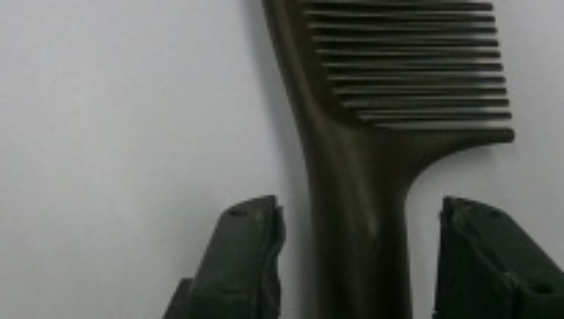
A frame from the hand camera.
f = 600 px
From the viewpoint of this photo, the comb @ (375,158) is 4 in away.
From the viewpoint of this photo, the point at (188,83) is 5 in away.
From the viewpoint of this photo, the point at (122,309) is 5 in away.
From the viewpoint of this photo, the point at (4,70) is 5 in away.
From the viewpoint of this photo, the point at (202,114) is 5 in away.
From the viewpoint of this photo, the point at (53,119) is 5 in away.
